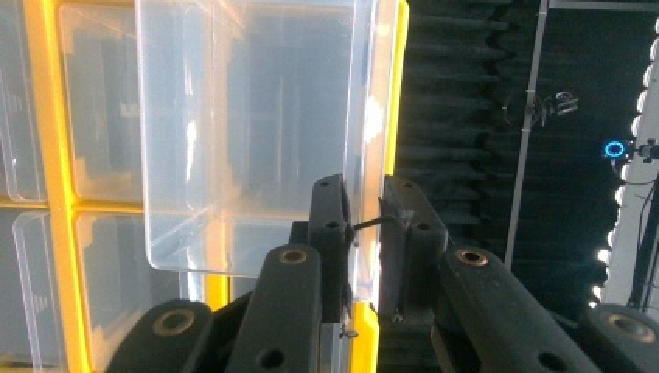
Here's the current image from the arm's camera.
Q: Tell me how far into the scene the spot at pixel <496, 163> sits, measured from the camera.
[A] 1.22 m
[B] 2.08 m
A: [B] 2.08 m
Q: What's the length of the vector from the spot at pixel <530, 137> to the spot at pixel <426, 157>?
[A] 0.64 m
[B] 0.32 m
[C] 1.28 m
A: [A] 0.64 m
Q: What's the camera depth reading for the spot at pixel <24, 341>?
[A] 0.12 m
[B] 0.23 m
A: [B] 0.23 m
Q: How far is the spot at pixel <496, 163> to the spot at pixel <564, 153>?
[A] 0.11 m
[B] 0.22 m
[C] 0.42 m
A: [C] 0.42 m
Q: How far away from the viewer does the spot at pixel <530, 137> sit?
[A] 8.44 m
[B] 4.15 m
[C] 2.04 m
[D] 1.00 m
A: [C] 2.04 m
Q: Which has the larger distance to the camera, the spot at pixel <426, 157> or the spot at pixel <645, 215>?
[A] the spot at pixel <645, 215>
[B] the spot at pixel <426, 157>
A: [B] the spot at pixel <426, 157>
